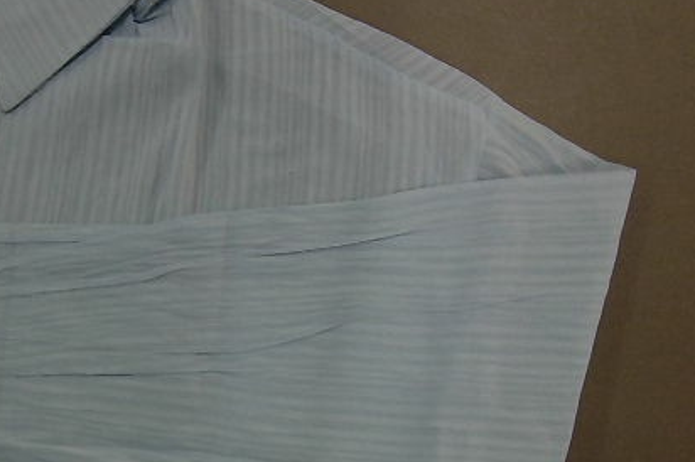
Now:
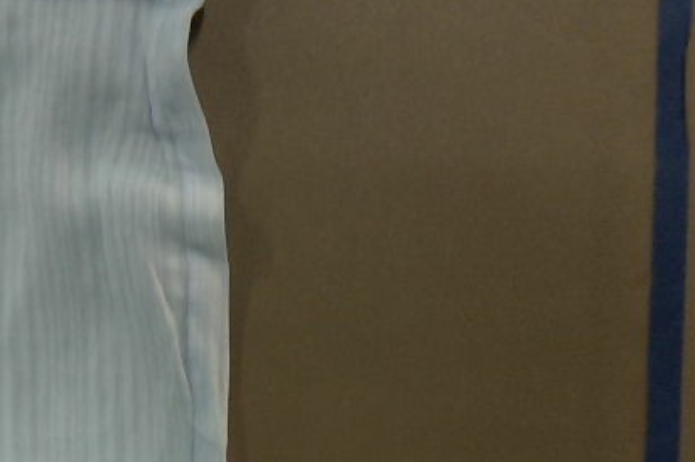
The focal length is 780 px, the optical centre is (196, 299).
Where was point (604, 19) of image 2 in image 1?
out of view
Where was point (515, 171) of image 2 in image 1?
out of view
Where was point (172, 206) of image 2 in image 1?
out of view
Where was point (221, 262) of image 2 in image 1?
out of view
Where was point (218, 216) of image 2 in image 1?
out of view
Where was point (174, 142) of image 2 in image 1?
out of view
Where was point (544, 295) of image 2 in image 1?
out of view
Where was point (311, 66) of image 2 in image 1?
out of view
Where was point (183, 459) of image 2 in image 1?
out of view
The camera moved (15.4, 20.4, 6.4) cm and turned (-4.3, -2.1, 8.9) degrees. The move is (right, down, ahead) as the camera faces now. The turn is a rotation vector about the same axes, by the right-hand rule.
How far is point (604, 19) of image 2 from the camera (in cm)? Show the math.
In image 1: out of view, so can't triangulate
Estimated depth ≈ 23.4 cm
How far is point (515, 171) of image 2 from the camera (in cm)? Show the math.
In image 1: out of view, so can't triangulate
Estimated depth ≈ 23.5 cm
